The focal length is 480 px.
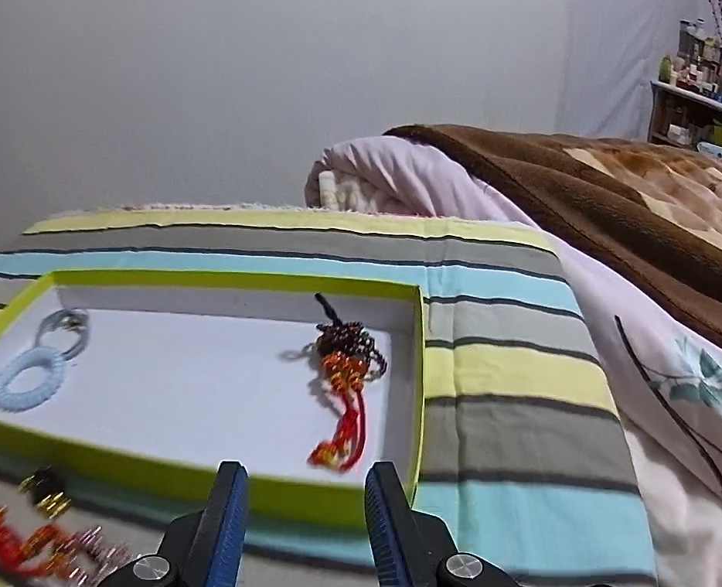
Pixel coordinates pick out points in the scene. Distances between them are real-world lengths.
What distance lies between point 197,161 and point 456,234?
1070 millimetres

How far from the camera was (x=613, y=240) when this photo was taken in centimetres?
56.7

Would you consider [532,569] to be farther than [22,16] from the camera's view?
No

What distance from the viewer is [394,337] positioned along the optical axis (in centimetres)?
29.9

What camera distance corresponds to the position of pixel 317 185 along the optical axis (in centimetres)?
81.7

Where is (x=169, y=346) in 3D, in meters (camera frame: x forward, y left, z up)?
(0.285, 0.122, -0.032)

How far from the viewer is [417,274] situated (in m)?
0.373

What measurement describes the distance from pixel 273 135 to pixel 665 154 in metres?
1.070

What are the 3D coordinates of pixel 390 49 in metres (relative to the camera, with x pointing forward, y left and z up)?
(1.347, -0.111, 0.761)

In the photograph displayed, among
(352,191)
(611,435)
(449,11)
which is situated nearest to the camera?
(611,435)

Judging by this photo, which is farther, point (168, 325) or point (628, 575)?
point (168, 325)

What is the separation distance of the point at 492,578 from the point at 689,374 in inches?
15.03

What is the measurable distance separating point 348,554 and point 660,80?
8.238ft

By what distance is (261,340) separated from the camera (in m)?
0.293

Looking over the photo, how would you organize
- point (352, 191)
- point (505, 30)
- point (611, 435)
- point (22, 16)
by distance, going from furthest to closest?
point (505, 30), point (22, 16), point (352, 191), point (611, 435)

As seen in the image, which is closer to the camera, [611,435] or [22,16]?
[611,435]

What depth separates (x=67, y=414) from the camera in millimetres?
229

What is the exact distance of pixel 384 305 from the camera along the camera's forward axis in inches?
11.83

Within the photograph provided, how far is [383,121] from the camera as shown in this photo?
1.454 metres

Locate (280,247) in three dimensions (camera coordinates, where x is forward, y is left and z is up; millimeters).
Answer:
(410, 70, 41)

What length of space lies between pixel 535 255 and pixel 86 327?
1.218 feet

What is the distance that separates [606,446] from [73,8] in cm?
141.3

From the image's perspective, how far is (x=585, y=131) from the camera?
1.803 meters
